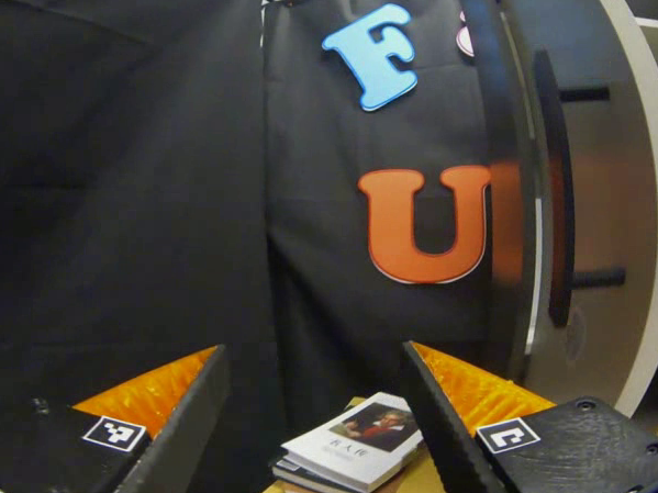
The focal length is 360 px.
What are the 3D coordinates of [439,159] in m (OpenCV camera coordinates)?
(0.264, -0.227, 0.776)

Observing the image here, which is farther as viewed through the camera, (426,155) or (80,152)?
(426,155)

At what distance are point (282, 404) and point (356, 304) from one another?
424 mm

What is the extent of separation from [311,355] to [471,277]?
49.2cm

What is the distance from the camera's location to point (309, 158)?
895 mm

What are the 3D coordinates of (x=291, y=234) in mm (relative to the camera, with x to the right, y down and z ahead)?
(-97, -35, 907)

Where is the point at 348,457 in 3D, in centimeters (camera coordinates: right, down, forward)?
(3.0, 37.1, 44.7)

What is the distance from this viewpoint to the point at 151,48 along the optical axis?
1.983 ft

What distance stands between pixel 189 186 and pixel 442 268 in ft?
1.99

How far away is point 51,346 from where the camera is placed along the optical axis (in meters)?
0.47

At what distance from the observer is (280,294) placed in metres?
0.94

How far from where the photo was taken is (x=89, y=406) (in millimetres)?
86

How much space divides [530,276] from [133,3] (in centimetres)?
97.4

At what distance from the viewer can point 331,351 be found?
93.2 centimetres

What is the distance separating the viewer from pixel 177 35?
25.83 inches

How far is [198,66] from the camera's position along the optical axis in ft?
2.37

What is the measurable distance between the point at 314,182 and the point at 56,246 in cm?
63.3

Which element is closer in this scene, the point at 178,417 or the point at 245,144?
the point at 178,417

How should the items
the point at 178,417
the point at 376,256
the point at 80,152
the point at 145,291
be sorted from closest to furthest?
the point at 178,417 → the point at 80,152 → the point at 145,291 → the point at 376,256

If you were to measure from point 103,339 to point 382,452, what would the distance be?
0.55 meters

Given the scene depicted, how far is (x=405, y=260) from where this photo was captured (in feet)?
2.63

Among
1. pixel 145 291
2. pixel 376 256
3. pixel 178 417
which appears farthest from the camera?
pixel 376 256
